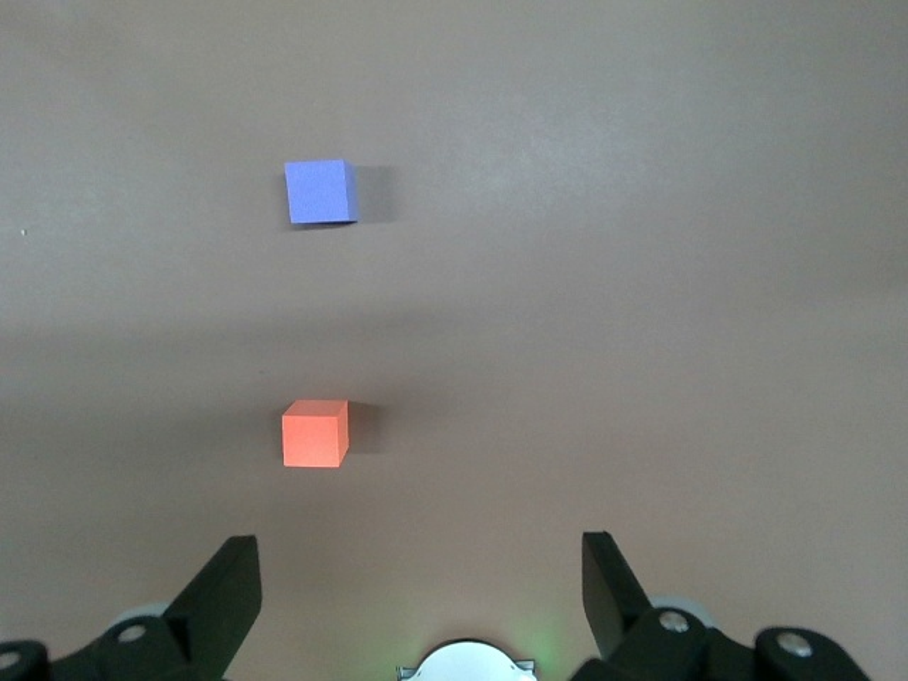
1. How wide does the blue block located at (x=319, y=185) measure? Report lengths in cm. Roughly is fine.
Around 7 centimeters
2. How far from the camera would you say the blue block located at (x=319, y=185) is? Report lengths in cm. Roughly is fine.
Around 54 centimeters
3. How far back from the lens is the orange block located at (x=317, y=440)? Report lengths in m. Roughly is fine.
Around 0.60 meters
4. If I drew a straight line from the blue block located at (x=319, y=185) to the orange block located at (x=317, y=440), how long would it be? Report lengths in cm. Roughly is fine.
Around 27 centimeters
